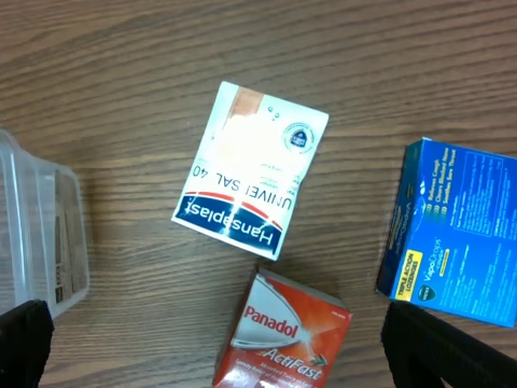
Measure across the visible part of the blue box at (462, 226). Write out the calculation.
True size ≈ 11.1 cm
Edge pixels: (444, 311), (479, 151)
Apparent size = sqrt((479 - 444)^2 + (311 - 151)^2) = 164 px
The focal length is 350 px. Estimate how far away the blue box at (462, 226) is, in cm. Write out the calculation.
Depth = focal length * true size / apparent size = 350 * 11.1 / 164 = 23.7 cm
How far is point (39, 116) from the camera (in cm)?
30.2
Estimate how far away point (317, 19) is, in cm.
28.0
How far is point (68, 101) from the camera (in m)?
0.30
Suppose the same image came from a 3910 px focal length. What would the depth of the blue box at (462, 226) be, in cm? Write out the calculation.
Depth = focal length * true size / apparent size = 3910 * 11.1 / 164 = 264.6 cm
